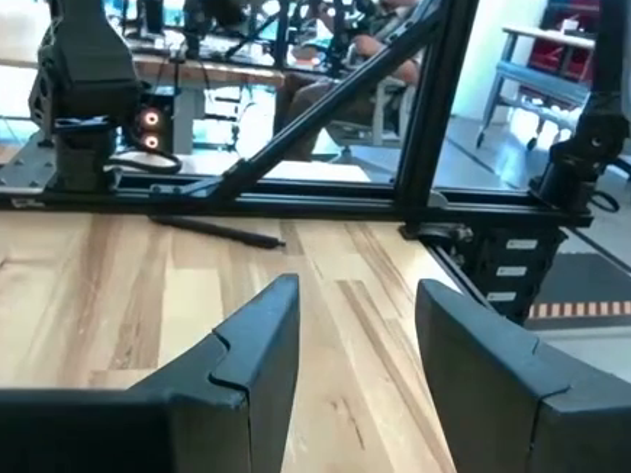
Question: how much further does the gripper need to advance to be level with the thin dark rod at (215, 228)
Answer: 347 millimetres.

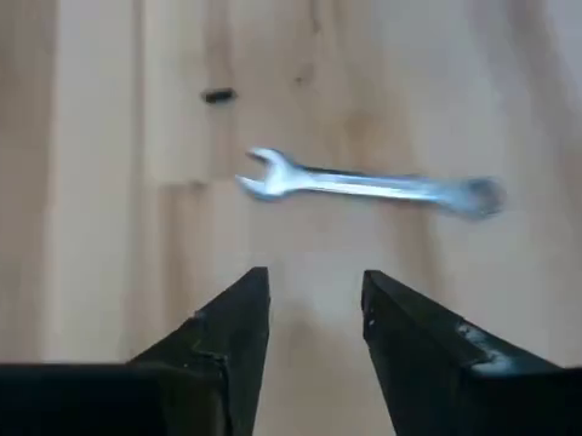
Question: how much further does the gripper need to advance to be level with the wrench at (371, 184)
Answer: 85 millimetres.

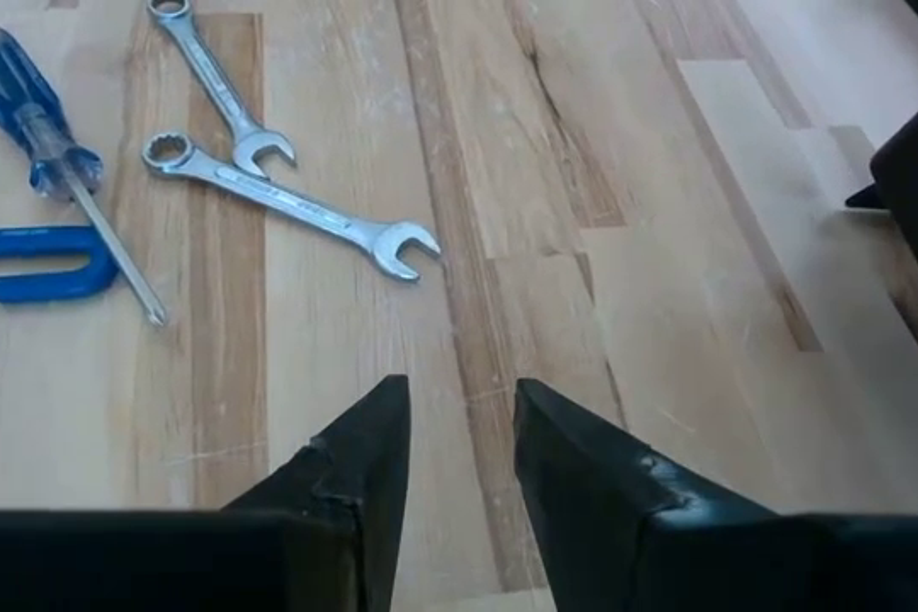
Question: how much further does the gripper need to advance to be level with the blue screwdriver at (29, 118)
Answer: 136 millimetres.

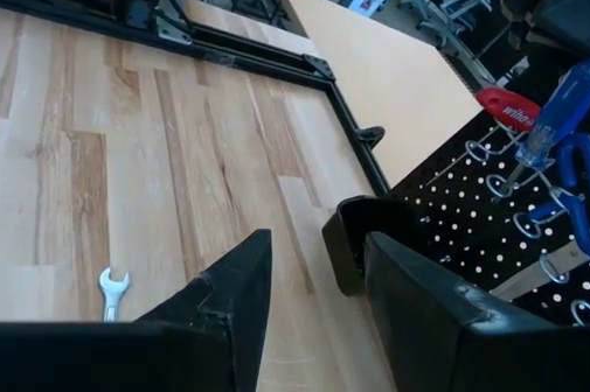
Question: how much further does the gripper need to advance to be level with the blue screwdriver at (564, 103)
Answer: 189 millimetres.

